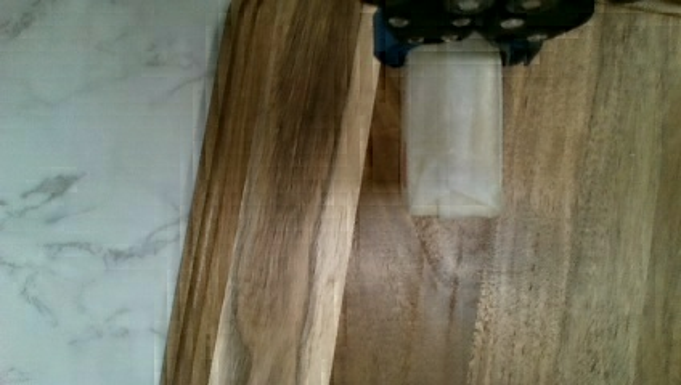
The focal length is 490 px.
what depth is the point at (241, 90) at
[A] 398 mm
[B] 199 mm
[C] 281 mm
C
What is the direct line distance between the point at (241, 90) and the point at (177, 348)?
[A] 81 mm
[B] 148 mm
B
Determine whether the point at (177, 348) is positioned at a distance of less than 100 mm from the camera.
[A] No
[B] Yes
A
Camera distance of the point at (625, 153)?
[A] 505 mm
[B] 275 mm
B
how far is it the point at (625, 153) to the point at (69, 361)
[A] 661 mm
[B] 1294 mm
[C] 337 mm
C
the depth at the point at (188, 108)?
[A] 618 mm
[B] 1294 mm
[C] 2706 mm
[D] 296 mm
D
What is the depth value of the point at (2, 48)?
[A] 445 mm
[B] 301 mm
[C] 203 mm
B
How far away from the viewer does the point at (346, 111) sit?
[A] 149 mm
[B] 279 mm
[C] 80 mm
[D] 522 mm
B
